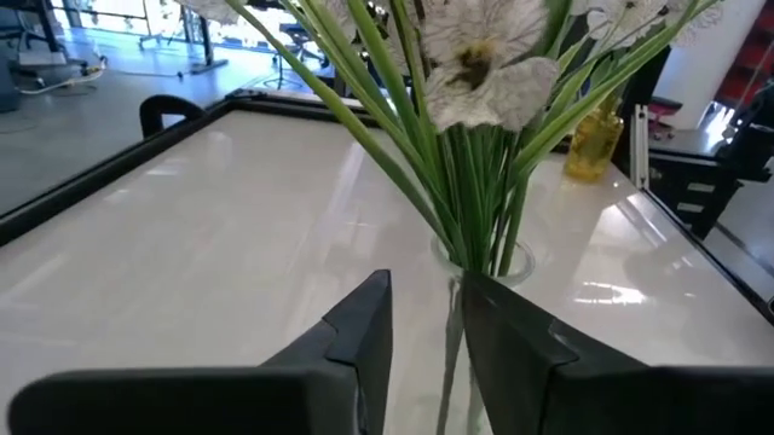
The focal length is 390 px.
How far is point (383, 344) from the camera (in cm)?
8.4
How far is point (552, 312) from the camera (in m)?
0.39
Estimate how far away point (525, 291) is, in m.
0.41
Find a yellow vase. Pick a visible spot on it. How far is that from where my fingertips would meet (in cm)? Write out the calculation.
Where the fingertips would meet: pixel (427, 289), depth ≈ 11.0 cm
Yellow vase: pixel (600, 127), depth ≈ 61.6 cm
Forward = object depth - fingertip depth = 61.6 - 11.0 = 50.6 cm
Right of the fingertips ≈ 32.2 cm
Down from the fingertips ≈ -16.8 cm
Distance = √(forward² + right² + down²) = √(50.6² + 32.2² + (-16.8)²) = 62.3 cm
